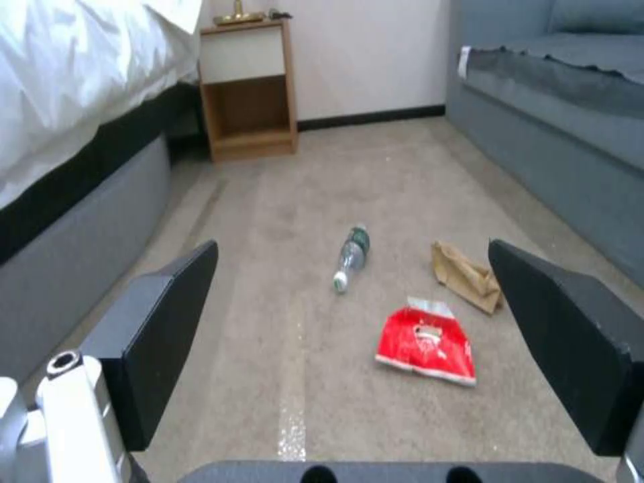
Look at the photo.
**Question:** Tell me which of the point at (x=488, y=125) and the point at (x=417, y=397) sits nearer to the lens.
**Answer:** point at (x=417, y=397)

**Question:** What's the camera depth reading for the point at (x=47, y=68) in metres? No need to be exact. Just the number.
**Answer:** 0.63

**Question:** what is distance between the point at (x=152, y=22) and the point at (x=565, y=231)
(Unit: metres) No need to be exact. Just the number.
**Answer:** 1.35

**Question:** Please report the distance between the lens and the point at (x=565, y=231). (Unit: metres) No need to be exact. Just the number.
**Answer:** 0.88

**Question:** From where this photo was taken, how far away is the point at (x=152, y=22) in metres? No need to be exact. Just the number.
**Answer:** 1.09

